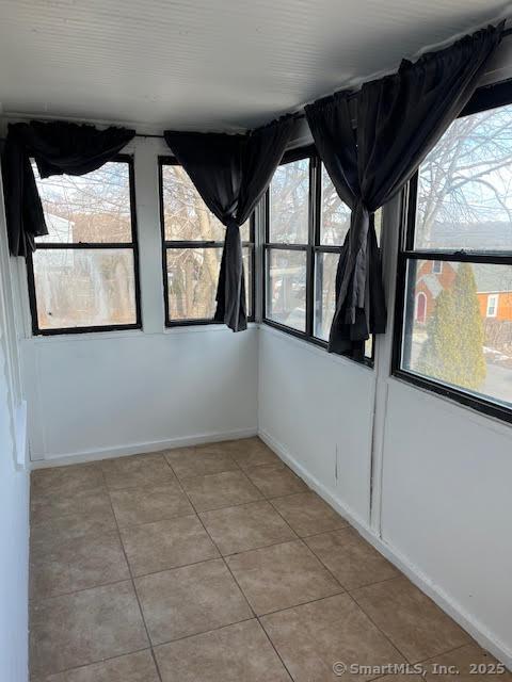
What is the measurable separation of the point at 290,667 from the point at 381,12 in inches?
96.5

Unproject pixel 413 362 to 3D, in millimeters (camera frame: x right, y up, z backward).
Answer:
(754, -105, -2518)

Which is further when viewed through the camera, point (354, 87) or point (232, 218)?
point (232, 218)

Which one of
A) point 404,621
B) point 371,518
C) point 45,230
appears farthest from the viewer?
point 45,230

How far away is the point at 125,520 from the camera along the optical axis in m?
3.11

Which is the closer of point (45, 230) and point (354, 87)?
point (354, 87)

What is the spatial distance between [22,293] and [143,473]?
1.48 m

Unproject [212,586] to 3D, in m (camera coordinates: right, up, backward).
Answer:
(-0.21, -1.19, -2.54)

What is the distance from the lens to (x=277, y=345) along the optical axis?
12.7 feet

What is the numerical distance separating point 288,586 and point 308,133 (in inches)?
101

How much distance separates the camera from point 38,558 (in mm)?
2740

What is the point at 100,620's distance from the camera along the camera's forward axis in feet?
7.60

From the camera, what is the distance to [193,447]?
4.18m

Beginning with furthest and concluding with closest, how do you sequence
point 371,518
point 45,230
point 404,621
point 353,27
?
point 45,230 → point 371,518 → point 404,621 → point 353,27

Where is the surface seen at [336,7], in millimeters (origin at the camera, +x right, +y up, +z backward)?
(269, 1114, -1755)

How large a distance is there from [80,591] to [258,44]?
2.56 meters

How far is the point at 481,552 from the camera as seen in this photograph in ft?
6.97

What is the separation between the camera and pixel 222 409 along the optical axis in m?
4.25

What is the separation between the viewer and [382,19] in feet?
6.11

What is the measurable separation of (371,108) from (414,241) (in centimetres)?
63

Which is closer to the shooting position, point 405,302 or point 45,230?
point 405,302

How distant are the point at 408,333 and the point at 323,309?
0.87 m

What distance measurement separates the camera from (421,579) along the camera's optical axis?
2475 mm
